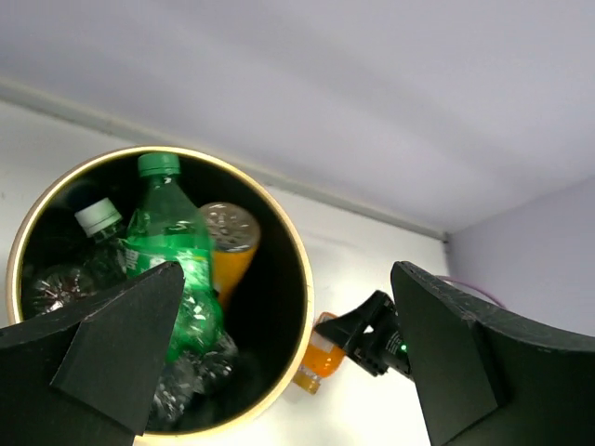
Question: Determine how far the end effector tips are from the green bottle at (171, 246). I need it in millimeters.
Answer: The green bottle at (171, 246) is 144 millimeters away.

